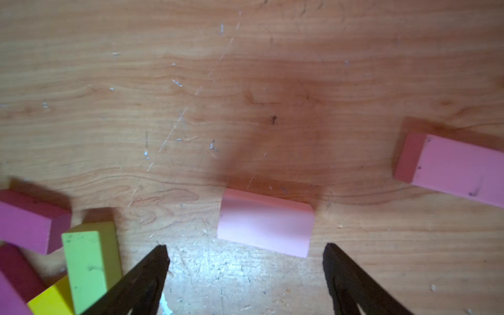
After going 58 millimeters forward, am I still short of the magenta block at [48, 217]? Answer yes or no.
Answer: No.
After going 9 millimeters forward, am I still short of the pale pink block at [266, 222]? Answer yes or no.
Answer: Yes.
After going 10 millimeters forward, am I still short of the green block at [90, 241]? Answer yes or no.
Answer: Yes.
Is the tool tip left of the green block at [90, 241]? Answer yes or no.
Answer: No.
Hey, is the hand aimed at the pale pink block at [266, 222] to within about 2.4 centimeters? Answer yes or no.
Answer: Yes.
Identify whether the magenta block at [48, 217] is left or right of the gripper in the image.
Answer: left
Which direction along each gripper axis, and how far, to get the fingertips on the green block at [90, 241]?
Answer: Left by 116 millimeters / down by 23 millimeters / forward by 26 millimeters.
